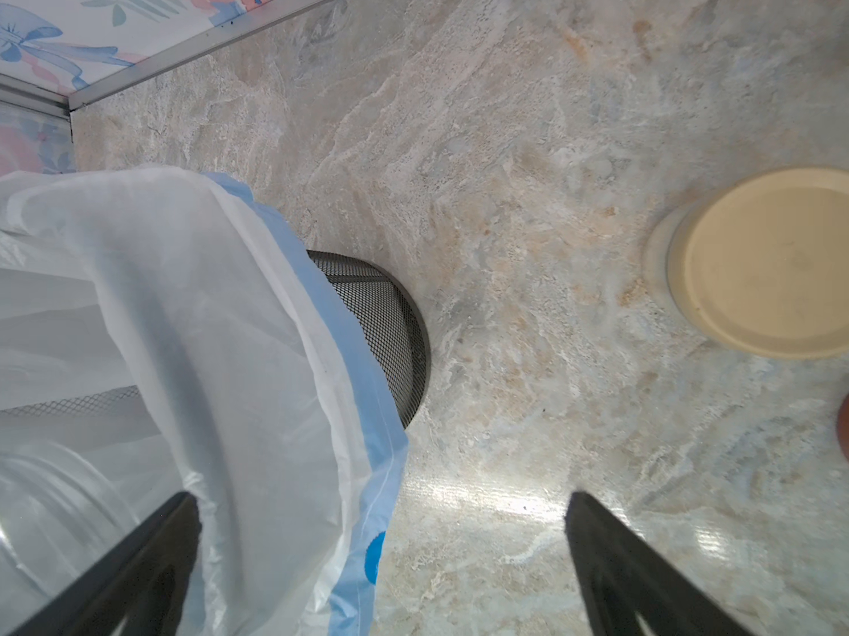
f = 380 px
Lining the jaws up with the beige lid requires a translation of eighteen centimetres to the right and two centimetres up.
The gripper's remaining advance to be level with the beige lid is ten centimetres.
